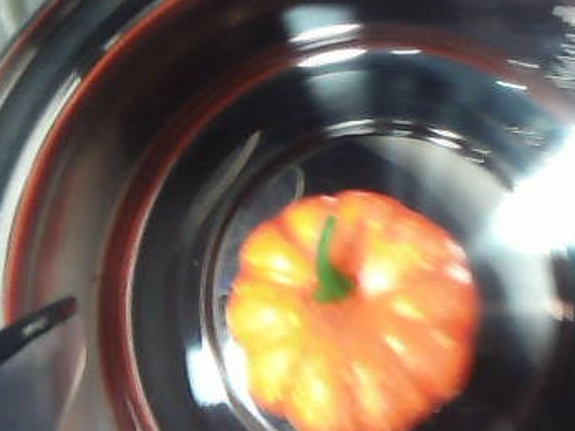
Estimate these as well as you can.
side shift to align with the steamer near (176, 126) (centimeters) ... left 6
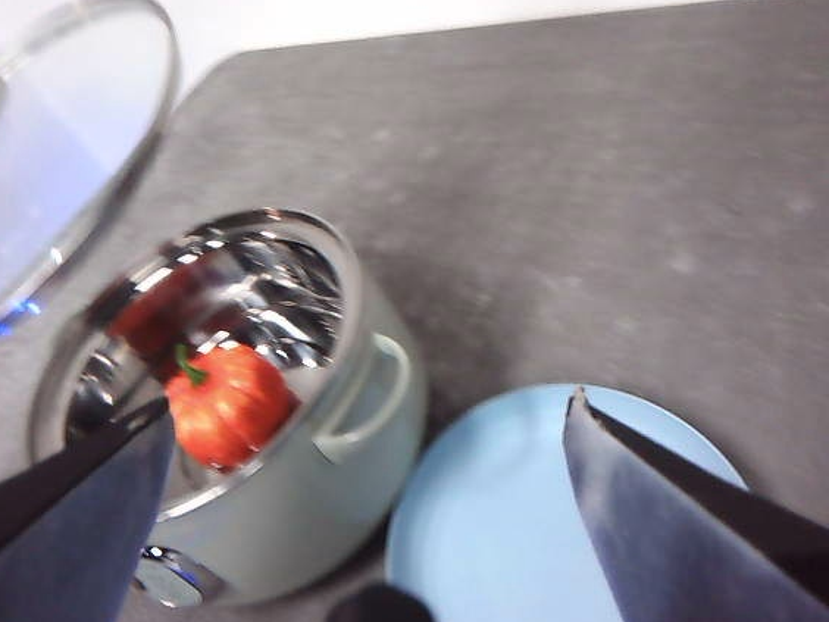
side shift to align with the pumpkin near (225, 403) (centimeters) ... left 9
